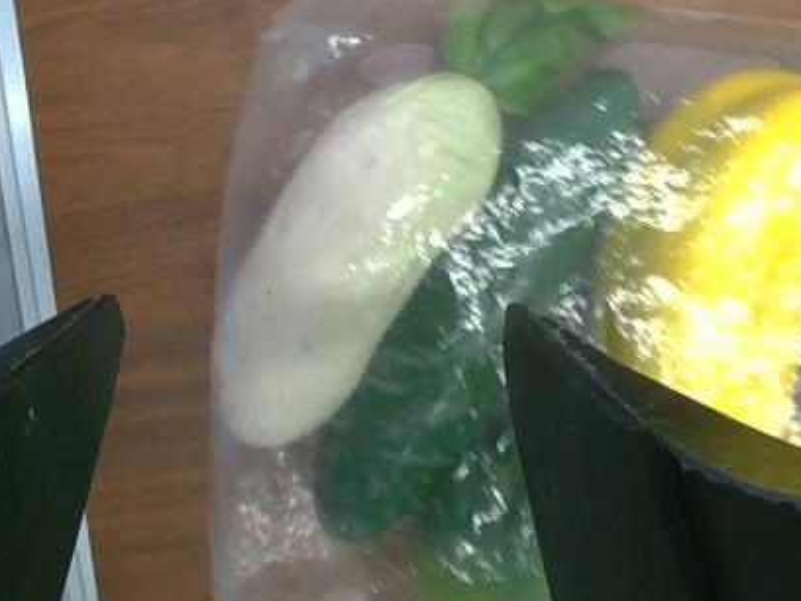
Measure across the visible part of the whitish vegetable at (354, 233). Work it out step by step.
Real size ≈ 12.9 cm
Edges: (227, 424), (462, 75)
Size in pixels = √((462 − 227)² + (424 − 75)²) = 421 px
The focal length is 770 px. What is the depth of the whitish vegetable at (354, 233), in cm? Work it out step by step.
Depth = focal length × real size / size in pixels = 770 × 12.9 / 421 = 23.6 cm
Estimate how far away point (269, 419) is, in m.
0.23
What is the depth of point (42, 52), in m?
0.27
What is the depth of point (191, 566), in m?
0.28
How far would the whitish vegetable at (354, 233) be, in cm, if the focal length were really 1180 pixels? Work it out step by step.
Depth = focal length × real size / size in pixels = 1180 × 12.9 / 421 = 36.2 cm
